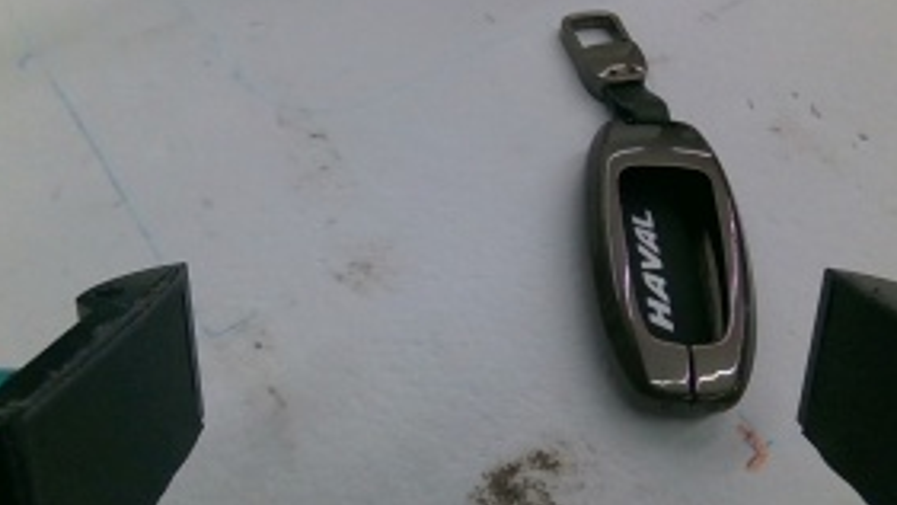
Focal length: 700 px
How wide must the gripper open to fit around the key fob at x=668, y=238? Round it.
=> Probably around 0.04 m.
